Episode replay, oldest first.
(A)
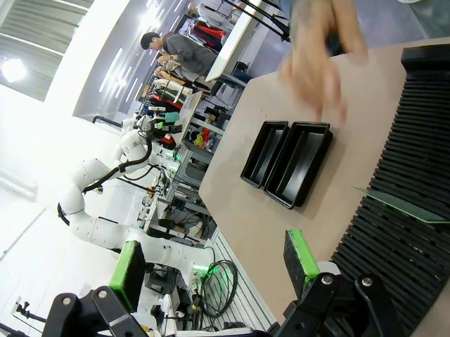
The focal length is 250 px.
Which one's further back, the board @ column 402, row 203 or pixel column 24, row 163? Pixel column 24, row 163 is the more distant one.
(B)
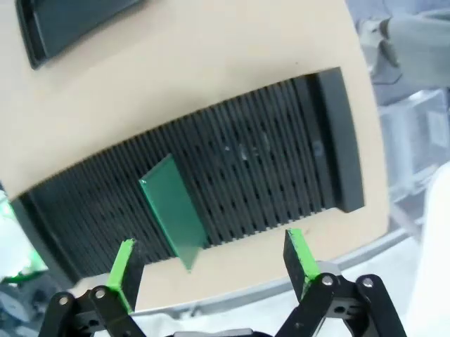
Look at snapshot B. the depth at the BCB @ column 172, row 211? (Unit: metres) Estimated at 0.27 m.
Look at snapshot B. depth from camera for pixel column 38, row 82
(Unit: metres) Depth: 0.27 m.
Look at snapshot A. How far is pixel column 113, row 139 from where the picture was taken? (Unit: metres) It's roughly 3.87 m from the lens.
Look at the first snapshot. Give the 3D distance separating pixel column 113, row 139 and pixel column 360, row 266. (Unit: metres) Close to 4.17 m.
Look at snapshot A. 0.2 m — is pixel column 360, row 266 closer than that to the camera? No
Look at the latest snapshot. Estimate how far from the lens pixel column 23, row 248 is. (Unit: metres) Roughly 0.50 m.
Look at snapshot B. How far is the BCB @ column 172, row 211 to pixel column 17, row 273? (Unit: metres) roughly 0.59 m
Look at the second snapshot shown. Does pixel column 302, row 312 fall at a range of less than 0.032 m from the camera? No
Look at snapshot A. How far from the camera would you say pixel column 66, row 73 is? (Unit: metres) Estimated at 3.45 m.
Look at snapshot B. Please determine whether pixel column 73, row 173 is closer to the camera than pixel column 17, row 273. Yes
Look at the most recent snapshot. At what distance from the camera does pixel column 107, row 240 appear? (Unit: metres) It's about 0.34 m away.
